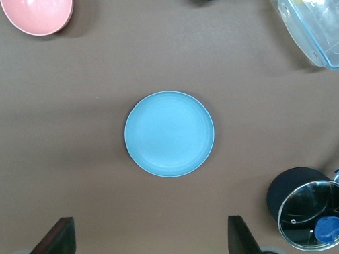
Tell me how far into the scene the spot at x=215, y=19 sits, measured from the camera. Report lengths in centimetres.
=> The camera is 54.4 centimetres from the spot at x=215, y=19.
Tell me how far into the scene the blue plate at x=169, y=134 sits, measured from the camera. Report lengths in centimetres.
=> The camera is 59.8 centimetres from the blue plate at x=169, y=134.
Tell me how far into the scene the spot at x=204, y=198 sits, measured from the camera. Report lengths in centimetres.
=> The camera is 63.9 centimetres from the spot at x=204, y=198.
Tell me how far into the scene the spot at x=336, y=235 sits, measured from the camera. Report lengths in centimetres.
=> The camera is 52.5 centimetres from the spot at x=336, y=235.
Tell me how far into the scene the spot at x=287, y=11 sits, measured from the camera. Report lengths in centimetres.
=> The camera is 49.3 centimetres from the spot at x=287, y=11.
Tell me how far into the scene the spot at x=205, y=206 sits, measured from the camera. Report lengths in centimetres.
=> The camera is 64.4 centimetres from the spot at x=205, y=206.
